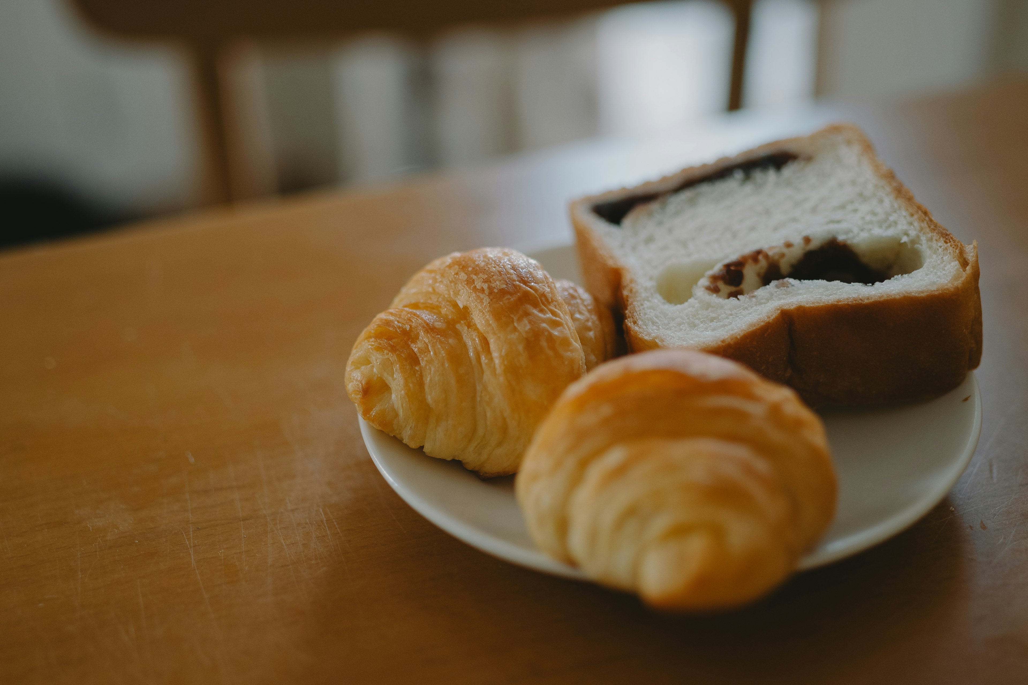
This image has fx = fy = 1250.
How long is the white ceramic plate located at x=860, y=451, as best you can tell? [cm] Roughly is fine. -> 18 centimeters.
For my lab report, what is the width of the croissant located at x=679, y=479? [cm] Roughly is fine. -> 8 centimeters.
How long is it, the slice of bread located at x=790, y=269? [cm] Roughly is fine. -> 15 centimeters.
